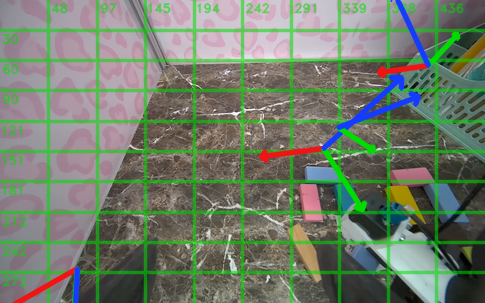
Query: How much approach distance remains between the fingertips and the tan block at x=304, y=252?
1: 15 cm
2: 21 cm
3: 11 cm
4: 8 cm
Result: 3
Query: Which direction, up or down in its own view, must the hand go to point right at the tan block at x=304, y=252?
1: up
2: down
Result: 2
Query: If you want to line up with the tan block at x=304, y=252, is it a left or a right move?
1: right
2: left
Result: 1
